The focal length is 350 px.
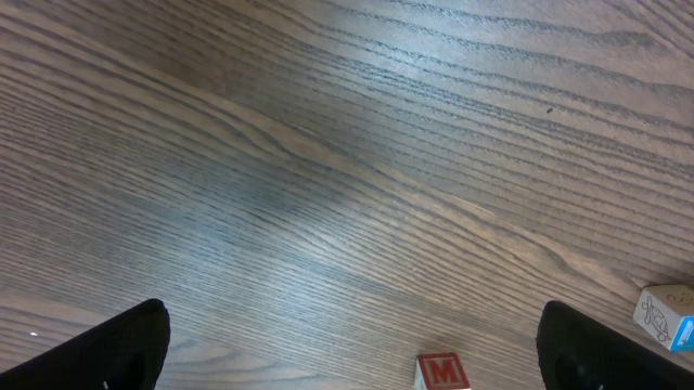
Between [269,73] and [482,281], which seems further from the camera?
[482,281]

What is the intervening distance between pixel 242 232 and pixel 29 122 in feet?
0.382

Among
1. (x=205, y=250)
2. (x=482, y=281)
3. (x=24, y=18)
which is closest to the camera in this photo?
(x=24, y=18)

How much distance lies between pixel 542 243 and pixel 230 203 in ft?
0.642

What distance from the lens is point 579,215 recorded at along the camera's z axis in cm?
22.0

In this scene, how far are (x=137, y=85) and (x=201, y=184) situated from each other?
57 mm

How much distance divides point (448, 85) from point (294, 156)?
0.089 m

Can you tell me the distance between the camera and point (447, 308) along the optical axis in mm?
242

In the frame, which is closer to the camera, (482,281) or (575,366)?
(575,366)

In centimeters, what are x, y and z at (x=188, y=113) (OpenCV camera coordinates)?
(-8.1, -4.2, 17.7)

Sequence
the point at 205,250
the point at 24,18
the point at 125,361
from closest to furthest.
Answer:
the point at 125,361, the point at 24,18, the point at 205,250

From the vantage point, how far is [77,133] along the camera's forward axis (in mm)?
176

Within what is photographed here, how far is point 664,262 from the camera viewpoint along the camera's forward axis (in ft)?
0.791

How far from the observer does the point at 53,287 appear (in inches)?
8.28

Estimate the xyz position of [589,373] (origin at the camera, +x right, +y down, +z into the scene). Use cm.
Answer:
(5.1, 3.8, 7.4)

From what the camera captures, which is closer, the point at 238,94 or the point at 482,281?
the point at 238,94

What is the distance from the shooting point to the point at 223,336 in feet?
0.775

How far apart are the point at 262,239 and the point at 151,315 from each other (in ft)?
0.407

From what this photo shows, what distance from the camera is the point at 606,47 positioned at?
0.591ft

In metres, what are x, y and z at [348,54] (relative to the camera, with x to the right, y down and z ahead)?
(0.000, -0.069, 0.172)

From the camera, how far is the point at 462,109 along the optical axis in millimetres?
187

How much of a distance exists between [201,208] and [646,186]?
268 mm

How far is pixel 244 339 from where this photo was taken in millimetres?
238
